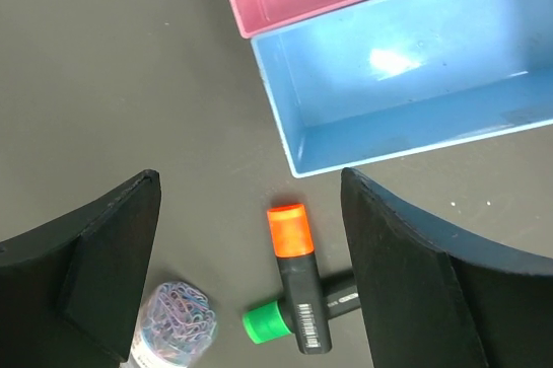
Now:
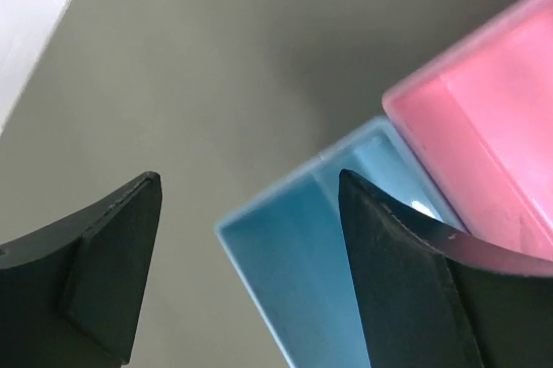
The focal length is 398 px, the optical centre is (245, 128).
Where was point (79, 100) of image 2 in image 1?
out of view
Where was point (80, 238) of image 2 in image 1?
on the gripper
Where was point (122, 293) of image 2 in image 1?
on the gripper
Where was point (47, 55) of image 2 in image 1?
out of view
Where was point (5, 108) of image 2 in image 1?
out of view
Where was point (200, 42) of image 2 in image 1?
out of view
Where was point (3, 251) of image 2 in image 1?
on the gripper
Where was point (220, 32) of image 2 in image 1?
out of view
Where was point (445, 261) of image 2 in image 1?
on the gripper
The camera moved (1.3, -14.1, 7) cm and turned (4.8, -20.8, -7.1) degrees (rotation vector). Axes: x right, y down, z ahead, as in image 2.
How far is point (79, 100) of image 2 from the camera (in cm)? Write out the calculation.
Same point in image 1: out of view, so can't triangulate
Depth by eye ≈ 29.0 cm
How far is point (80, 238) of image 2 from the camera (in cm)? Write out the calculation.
Same point in image 1: it moves with the camera, so can't triangulate
Depth by eye ≈ 8.4 cm
